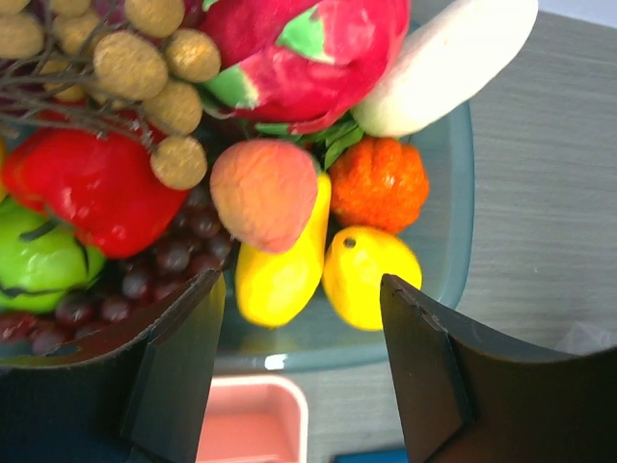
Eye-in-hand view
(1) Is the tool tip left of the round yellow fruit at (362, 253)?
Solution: Yes.
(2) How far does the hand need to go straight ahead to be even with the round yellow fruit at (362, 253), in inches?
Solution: 2.9
